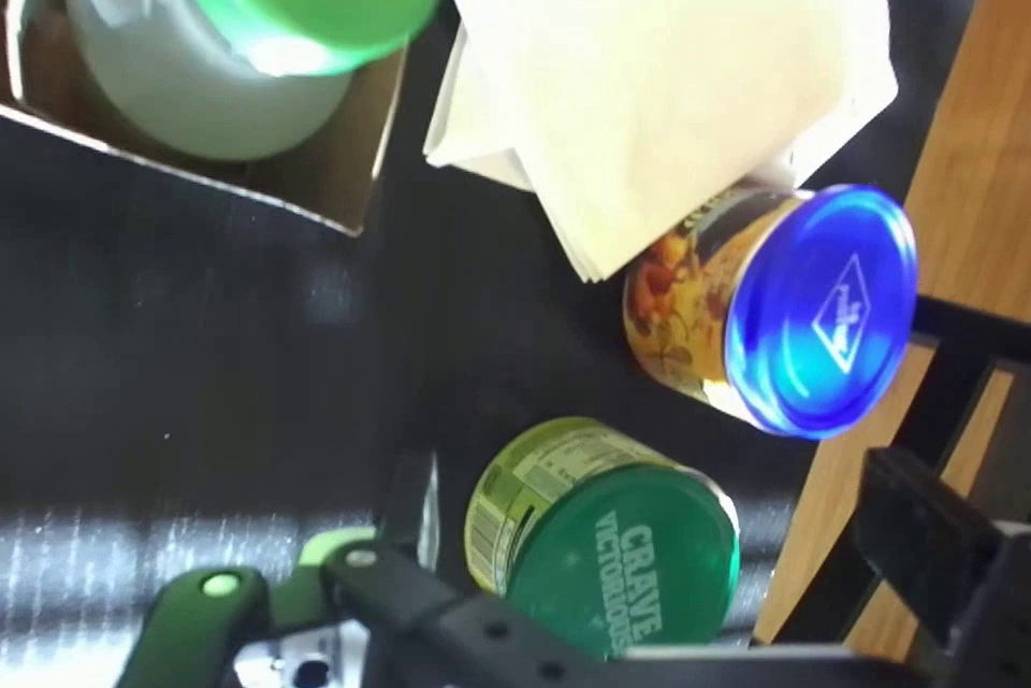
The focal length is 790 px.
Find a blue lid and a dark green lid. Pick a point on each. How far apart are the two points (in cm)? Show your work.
Blue lid: pixel (824, 311), depth ≈ 26.8 cm
Dark green lid: pixel (624, 561), depth ≈ 25.8 cm
Gap in the image plane ≈ 10.8 cm
Depth gap = 26.8 − 25.8 = 1.0 cm
Straight-line distance = √(gap in the image plane² + depth gap²) = √(10.8² + 1.0²) = 10.8 cm
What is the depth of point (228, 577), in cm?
10.8
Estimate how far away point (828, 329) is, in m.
0.272
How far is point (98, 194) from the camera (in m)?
0.219
